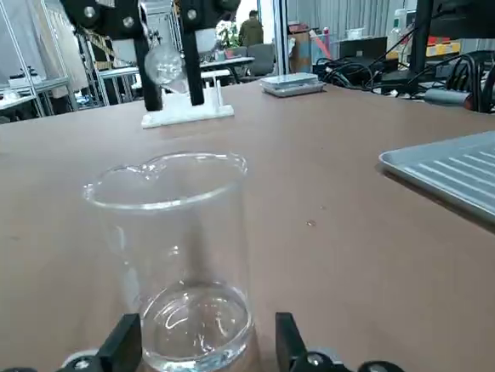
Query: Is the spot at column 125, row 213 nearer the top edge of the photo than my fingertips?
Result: yes
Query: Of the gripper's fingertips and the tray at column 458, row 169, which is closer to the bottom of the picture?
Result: the gripper's fingertips
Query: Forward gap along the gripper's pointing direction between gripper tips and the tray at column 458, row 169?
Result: 0.197 meters
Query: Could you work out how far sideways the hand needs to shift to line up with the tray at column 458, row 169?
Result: 0.248 meters right
